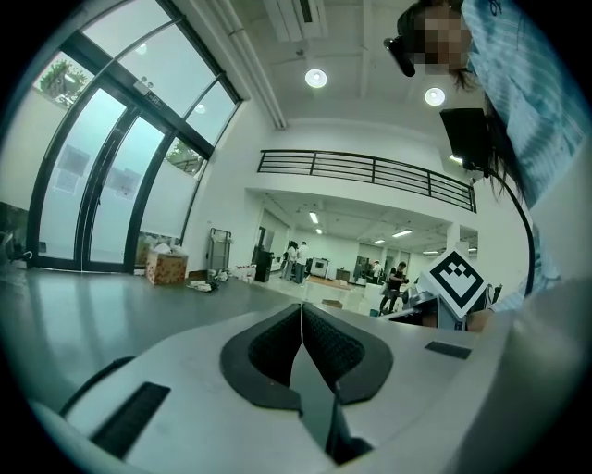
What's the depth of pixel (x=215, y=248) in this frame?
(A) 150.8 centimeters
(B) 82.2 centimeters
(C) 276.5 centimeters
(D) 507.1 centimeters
(C) 276.5 centimeters
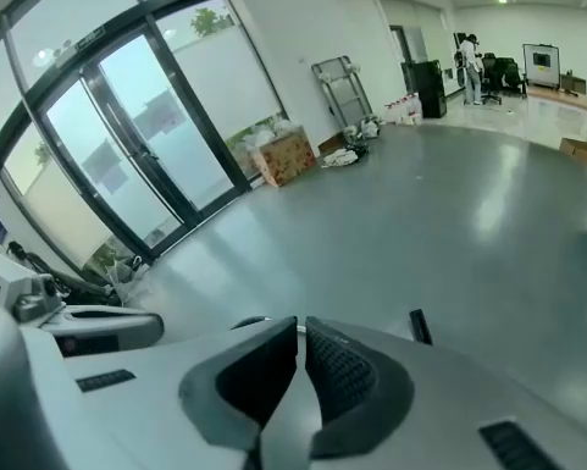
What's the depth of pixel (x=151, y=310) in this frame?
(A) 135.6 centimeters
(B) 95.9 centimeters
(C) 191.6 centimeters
(A) 135.6 centimeters
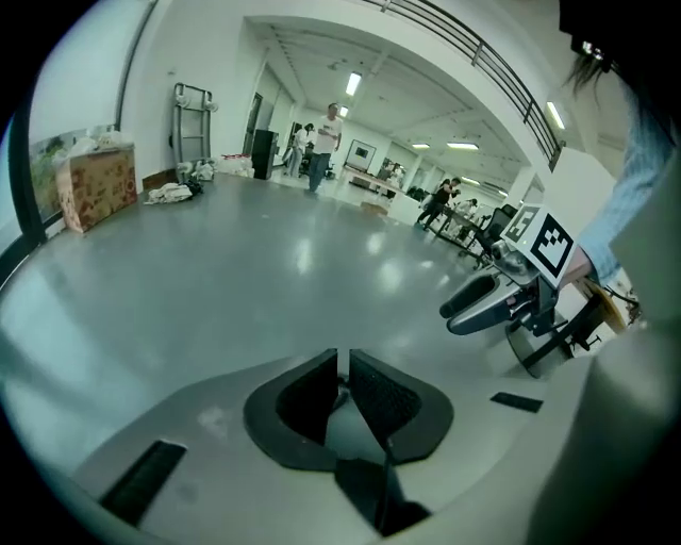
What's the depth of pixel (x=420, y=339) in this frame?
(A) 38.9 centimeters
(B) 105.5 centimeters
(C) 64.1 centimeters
(C) 64.1 centimeters
